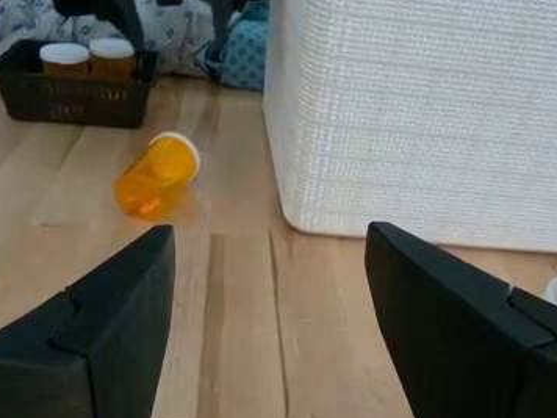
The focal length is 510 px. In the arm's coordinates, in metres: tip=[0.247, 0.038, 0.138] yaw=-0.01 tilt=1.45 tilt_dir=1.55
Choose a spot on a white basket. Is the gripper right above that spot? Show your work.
White basket: at (503, 90)
Spot straight below the gripper: below the image
Error right in the image: about 0.165 m
Error up in the image: about 0.221 m
Image right, in the arm's axes = (cos(yaw), sin(yaw)) = (cos(-0.01), sin(-0.01)) = (1.000, -0.010)
Image up, in the arm's axes = (-sin(yaw), cos(yaw)) = (0.010, 1.000)
Move = error right * image right + error up * image up = 0.165 * (1.000, -0.010) + 0.221 * (0.010, 1.000) = (0.167, 0.219) m
Target = tip + move = (0.247, 0.038) + (0.167, 0.219) = (0.414, 0.257) m
Distance to move = sqrt(0.167^2 + 0.219^2) = 0.275 m
Lined up (within 0.02 m)? 0.275 >= 0.02, so no
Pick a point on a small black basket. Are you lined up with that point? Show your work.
Small black basket: at (96, 100)
Spot straight below the gripper: below the image
Error right in the image: about -0.133 m
Error up in the image: about 0.373 m
Image right, in the arm's axes = (cos(yaw), sin(yaw)) = (cos(-0.01), sin(-0.01)) = (1.000, -0.010)
Image up, in the arm's axes = (-sin(yaw), cos(yaw)) = (0.010, 1.000)
Move = error right * image right + error up * image up = -0.133 * (1.000, -0.010) + 0.373 * (0.010, 1.000) = (-0.129, 0.374) m
Target = tip + move = (0.247, 0.038) + (-0.129, 0.374) = (0.118, 0.412) m
Distance to move = sqrt((-0.129)^2 + 0.374^2) = 0.396 m
Lined up (within 0.02 m)? 0.396 >= 0.02, so no
